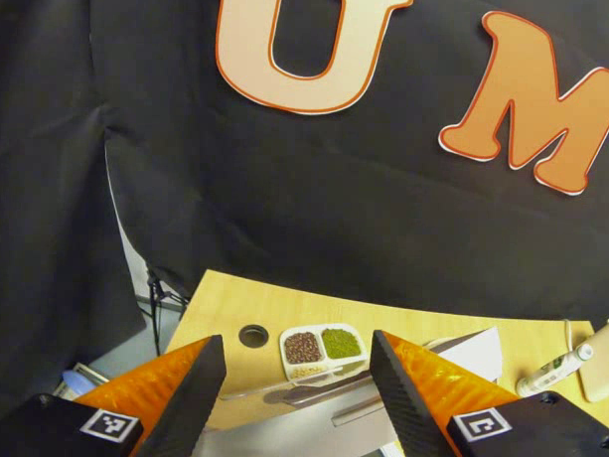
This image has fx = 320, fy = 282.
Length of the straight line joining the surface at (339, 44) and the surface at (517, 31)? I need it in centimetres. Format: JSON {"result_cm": 30.8}
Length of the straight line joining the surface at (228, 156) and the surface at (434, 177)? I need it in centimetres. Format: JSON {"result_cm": 40.2}
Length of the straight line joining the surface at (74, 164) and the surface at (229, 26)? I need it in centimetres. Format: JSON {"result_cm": 44.2}
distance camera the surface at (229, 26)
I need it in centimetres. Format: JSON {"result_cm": 42.4}
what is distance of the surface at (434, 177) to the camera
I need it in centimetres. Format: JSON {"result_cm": 54.2}
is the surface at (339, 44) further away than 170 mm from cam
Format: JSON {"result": true}
